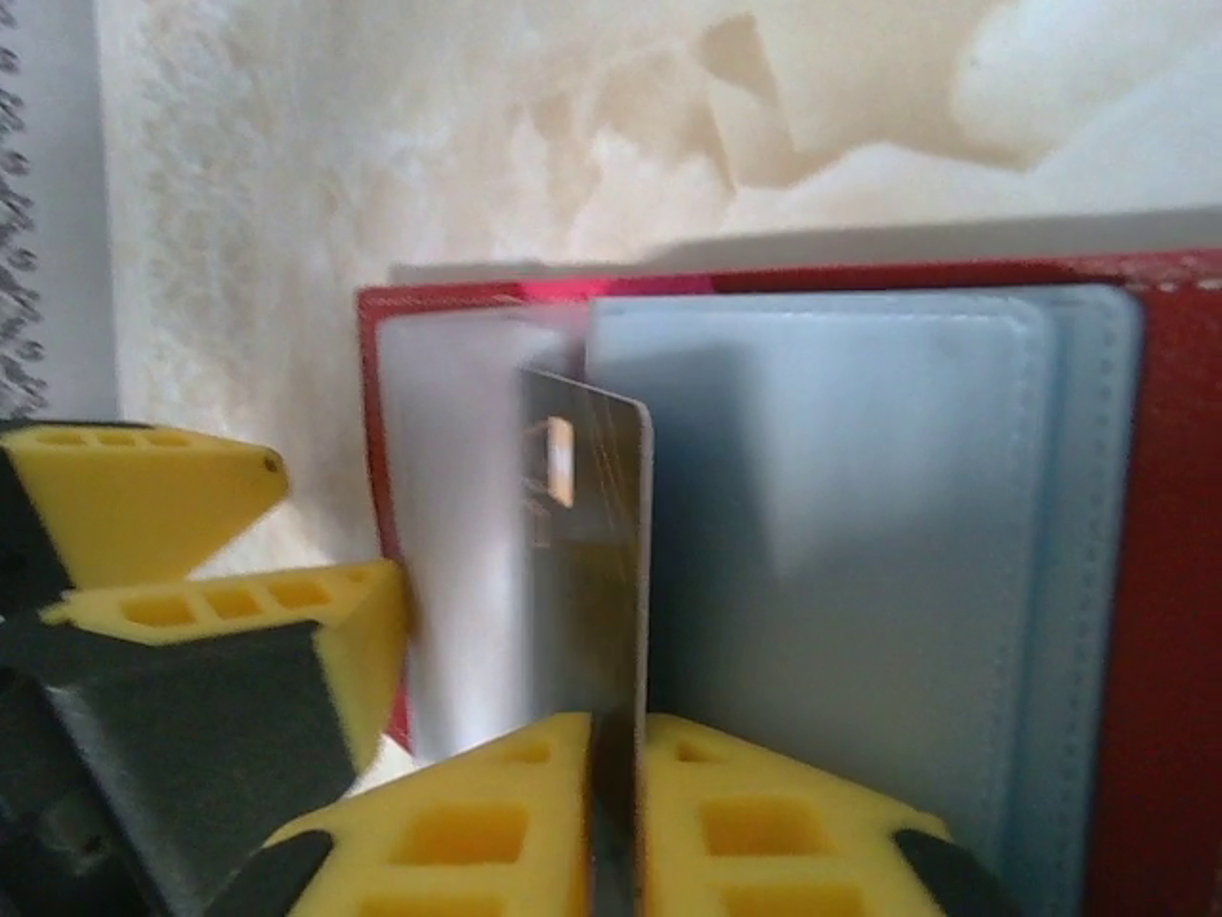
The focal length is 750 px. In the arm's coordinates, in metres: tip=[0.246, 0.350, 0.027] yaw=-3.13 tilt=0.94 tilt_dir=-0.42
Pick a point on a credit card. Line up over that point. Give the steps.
Credit card: pixel (583, 556)
Spot straight below the gripper: (705, 715)
Offset right in the picture ≈ -0.009 m
Offset up in the picture ≈ 0.023 m
Picture right, in the arm's axes = (cos(yaw), sin(yaw)) = (cos(-3.13), sin(-3.13)) = (-1.000, -0.012)
Picture up, in the arm's axes = (-sin(yaw), cos(yaw)) = (0.012, -1.000)
Move = offset right * picture right + offset up * picture up = -0.009 * (-1.000, -0.012) + 0.023 * (0.012, -1.000) = (0.009, -0.023) m
New position = tip + move = (0.246, 0.350) + (0.009, -0.023) = (0.255, 0.327) m
Length of the move = sqrt(0.009^2 + (-0.023)^2) = 0.025 m
Lined up before the move (within 0.02 m)? 0.025 >= 0.02, so no
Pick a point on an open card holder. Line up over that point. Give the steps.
Open card holder: pixel (1169, 574)
Spot straight below the gripper: (705, 715)
Offset right in the picture ≈ 0.052 m
Offset up in the picture ≈ 0.030 m
Picture right, in the arm's axes = (cos(yaw), sin(yaw)) = (cos(-3.13), sin(-3.13)) = (-1.000, -0.012)
Picture up, in the arm's axes = (-sin(yaw), cos(yaw)) = (0.012, -1.000)
Move = offset right * picture right + offset up * picture up = 0.052 * (-1.000, -0.012) + 0.030 * (0.012, -1.000) = (-0.052, -0.031) m
New position = tip + move = (0.246, 0.350) + (-0.052, -0.031) = (0.194, 0.319) m
Length of the move = sqrt((-0.052)^2 + (-0.031)^2) = 0.061 m
Lined up before the move (within 0.02 m)? 0.061 >= 0.02, so no
